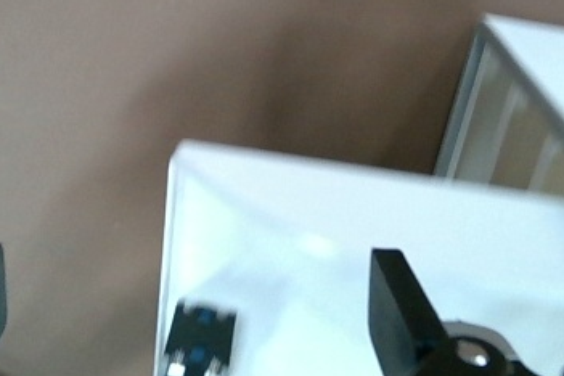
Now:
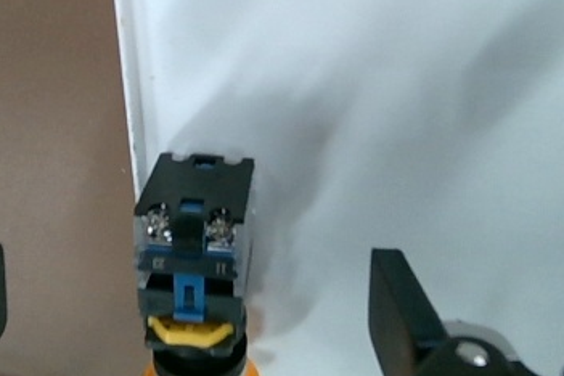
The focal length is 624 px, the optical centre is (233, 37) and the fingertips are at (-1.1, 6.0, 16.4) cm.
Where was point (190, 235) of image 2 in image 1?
out of view
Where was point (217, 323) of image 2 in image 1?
out of view
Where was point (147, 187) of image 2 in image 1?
[170, 333]
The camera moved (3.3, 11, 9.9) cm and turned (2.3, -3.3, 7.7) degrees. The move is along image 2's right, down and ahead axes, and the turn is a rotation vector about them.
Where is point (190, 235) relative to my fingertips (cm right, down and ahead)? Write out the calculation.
Match in image 1: out of view, so can't triangulate
Depth by eye ≈ 17.4 cm
Right of the camera = (x - centre x) × depth / focal length = (190 - 233) × 17.4 / 624 = -1.2 cm
Down from the camera = (y - centre y) × depth / focal length = (235 - 37) × 17.4 / 624 = 5.5 cm
From the fingertips = (right, down, depth) - fingertips = (-1.2, 5.5, 17.4) - (-1.1, 6.0, 16.4) = (-0.1, -0.5, 1.0) cm
Is that point where the fingertips would close? maybe
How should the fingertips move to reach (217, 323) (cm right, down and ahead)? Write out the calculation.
Match in image 1: out of view, so can't triangulate
Depth by eye ≈ 18.5 cm
Right of the camera = (x - centre x) × depth / focal length = (217 - 233) × 18.5 / 624 = -0.5 cm
Down from the camera = (y - centre y) × depth / focal length = (323 - 37) × 18.5 / 624 = 8.5 cm
From the fingertips = (right, down, depth) - fingertips = (-0.5, 8.5, 18.5) - (-1.1, 6.0, 16.4) = (0.6, 2.5, 2.1) cm
Is that point where the fingertips would close? no
